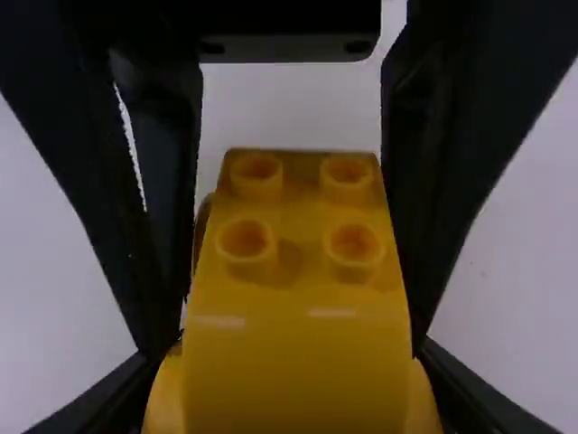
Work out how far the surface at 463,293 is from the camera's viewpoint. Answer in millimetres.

I'd estimate 120 millimetres.

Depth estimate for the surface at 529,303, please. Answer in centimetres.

Around 11.7 centimetres.

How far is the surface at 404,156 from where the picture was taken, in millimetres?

Roughly 87 millimetres from the viewpoint.

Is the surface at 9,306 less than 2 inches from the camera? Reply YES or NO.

NO

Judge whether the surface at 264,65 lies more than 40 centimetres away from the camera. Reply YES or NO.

NO

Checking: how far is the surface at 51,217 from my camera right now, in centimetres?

Its depth is about 14.0 centimetres.

